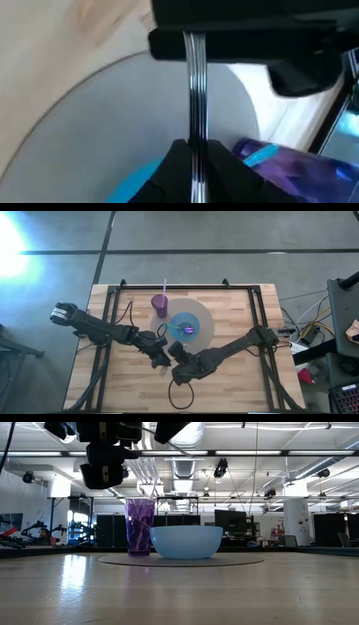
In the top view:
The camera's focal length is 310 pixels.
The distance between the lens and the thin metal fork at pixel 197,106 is 10 centimeters.
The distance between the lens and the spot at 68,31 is 24 centimeters.
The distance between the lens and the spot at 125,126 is 30 centimeters.
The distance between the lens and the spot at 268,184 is 7 centimeters.
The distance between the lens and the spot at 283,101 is 49 centimeters.
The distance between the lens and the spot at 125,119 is 30 centimeters.
